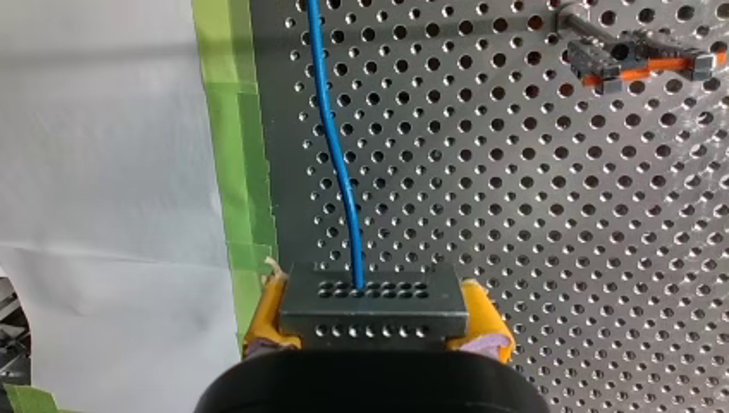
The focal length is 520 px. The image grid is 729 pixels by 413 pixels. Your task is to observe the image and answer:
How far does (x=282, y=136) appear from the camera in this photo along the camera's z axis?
1.204 ft

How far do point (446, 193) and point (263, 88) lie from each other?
0.475 ft

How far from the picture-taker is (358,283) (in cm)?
12.6

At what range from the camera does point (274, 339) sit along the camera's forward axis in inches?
4.66

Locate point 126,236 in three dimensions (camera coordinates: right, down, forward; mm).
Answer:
(-205, 13, 444)

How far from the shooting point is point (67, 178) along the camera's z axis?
0.430 metres

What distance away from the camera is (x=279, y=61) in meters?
0.344

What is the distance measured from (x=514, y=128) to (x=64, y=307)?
0.445m

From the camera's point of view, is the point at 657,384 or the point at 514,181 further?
the point at 657,384

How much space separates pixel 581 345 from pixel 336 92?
261 mm

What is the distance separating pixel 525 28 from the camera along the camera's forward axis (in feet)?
1.006

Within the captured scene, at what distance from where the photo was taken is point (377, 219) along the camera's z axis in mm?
381

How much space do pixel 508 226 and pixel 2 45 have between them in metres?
0.394

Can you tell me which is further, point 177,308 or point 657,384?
point 177,308

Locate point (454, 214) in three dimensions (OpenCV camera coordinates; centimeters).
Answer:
(6.3, -0.5, 36.7)

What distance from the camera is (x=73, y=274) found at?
47.9cm

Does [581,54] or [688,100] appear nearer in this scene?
[581,54]
